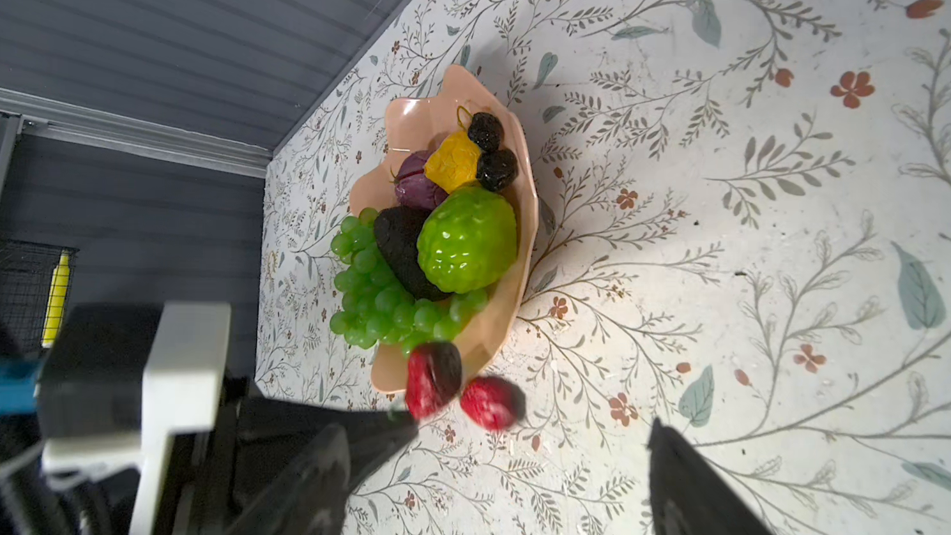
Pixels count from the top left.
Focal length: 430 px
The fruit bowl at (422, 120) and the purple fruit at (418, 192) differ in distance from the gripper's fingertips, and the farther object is the fruit bowl.
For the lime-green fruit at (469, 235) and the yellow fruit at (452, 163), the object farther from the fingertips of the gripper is the yellow fruit.
